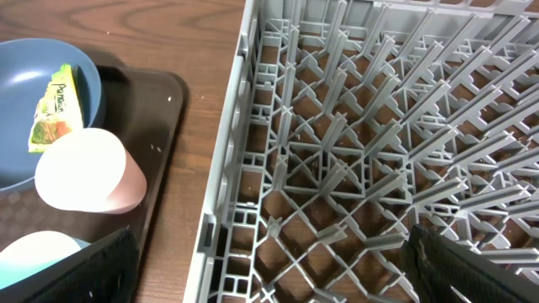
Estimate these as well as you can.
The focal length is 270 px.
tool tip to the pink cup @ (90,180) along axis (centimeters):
13.0
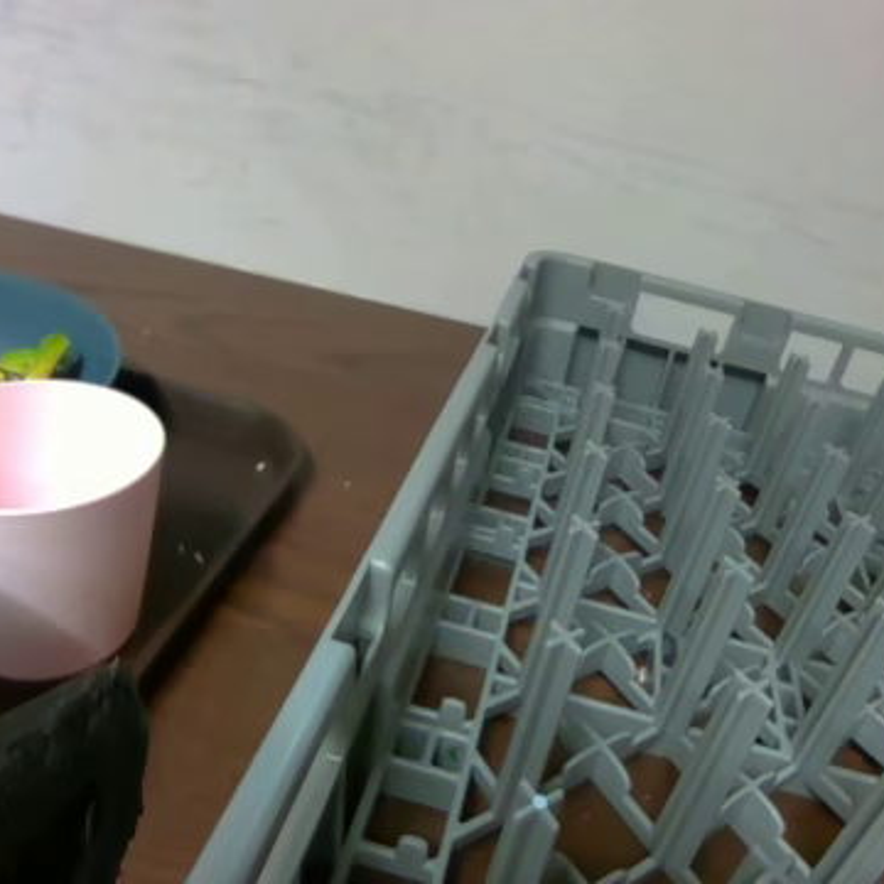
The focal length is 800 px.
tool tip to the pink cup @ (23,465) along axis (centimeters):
17.9
